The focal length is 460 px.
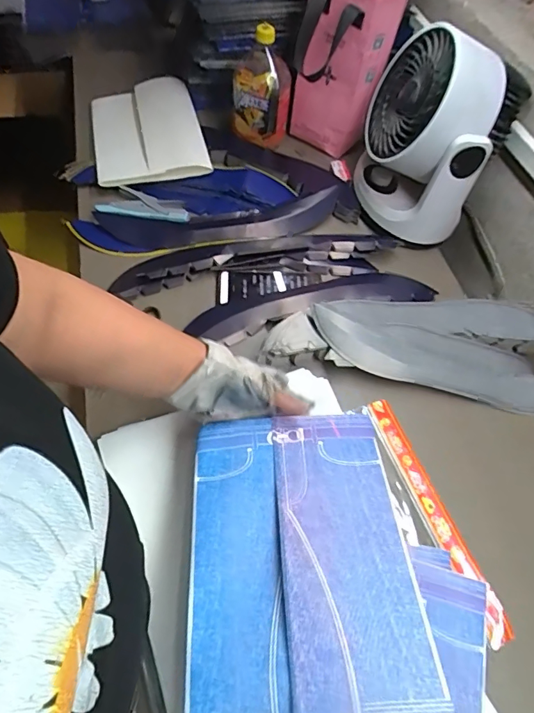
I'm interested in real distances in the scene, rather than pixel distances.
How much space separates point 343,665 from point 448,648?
0.587ft

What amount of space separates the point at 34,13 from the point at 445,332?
50.69 inches

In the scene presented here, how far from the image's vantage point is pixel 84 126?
0.937m

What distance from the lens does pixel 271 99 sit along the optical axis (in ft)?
2.721

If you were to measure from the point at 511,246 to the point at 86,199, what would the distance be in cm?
76.2

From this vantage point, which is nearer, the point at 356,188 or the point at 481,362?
the point at 481,362

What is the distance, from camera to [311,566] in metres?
0.402

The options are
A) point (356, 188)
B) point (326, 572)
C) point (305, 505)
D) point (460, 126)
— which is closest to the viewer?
point (326, 572)

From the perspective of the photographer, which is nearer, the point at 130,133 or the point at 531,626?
the point at 531,626

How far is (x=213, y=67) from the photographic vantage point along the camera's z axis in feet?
2.922

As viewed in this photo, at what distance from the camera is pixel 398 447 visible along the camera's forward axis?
1.981ft

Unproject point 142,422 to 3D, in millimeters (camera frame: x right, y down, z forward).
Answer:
(-159, 84, 583)

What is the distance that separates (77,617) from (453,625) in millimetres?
425

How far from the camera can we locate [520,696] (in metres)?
0.502

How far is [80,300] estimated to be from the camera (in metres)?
0.383

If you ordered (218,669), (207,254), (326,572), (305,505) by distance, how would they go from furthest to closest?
1. (207,254)
2. (305,505)
3. (326,572)
4. (218,669)

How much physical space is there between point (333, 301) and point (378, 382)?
0.138m

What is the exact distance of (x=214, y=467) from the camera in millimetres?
497

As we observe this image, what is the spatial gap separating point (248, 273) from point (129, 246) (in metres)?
0.202

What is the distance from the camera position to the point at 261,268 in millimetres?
738

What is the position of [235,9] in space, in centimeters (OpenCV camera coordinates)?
(-5.6, -62.3, 82.3)

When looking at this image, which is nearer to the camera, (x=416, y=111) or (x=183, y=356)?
(x=183, y=356)

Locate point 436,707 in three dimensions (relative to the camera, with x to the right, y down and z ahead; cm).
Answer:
(12.2, 25.2, 32.9)
